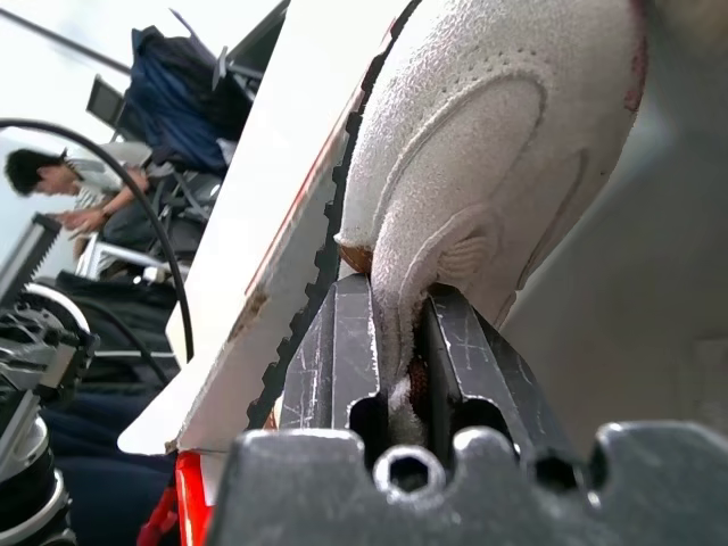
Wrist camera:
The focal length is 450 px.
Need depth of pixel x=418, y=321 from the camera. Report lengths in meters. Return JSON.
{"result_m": 0.079}
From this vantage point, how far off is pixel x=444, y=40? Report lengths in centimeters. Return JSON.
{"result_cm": 6.7}
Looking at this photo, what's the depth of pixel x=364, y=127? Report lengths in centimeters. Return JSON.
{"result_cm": 7.5}
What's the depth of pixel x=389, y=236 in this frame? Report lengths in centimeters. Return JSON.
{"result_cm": 7.5}
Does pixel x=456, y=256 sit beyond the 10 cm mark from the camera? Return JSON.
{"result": false}
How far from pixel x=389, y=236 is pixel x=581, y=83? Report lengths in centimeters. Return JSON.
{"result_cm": 3.7}
